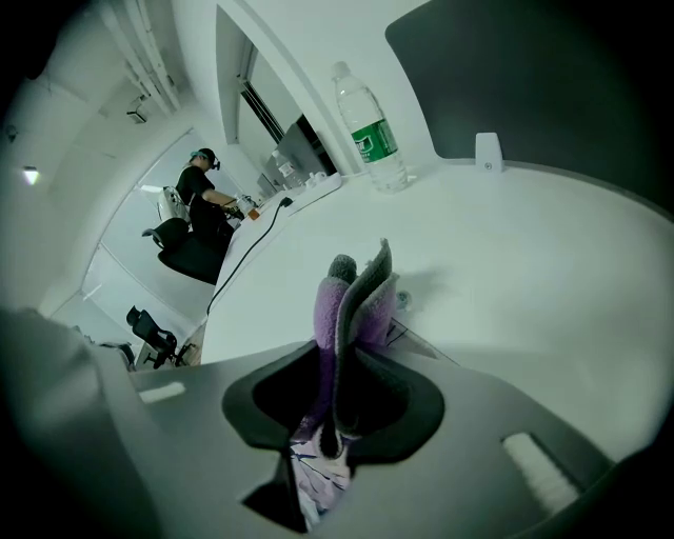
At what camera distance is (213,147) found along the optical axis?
5.467ft

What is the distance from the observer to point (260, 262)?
1.207 feet

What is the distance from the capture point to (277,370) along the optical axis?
60mm

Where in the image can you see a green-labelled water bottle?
(367,126)

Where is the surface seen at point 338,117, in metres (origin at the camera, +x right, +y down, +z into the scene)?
(0.004, -0.487, 0.419)

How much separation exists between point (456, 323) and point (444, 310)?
0.014 metres

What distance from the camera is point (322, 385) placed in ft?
0.292

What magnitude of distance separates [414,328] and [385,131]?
26.1 cm

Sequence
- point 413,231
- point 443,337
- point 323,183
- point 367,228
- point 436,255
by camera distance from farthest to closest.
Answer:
point 323,183 > point 367,228 > point 413,231 > point 436,255 > point 443,337

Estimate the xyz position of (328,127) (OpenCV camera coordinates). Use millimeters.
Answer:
(-32, -473, 455)

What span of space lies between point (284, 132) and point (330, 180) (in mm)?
984

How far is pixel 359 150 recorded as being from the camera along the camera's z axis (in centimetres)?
22.9

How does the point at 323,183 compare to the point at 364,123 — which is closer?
the point at 364,123

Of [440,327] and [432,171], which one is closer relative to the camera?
[440,327]

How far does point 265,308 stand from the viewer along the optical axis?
0.224 m

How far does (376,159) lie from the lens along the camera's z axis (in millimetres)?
221

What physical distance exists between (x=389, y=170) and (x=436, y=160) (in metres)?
0.142

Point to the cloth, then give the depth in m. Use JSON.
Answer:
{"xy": [352, 304], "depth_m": 0.100}

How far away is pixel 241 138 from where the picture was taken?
1560 millimetres
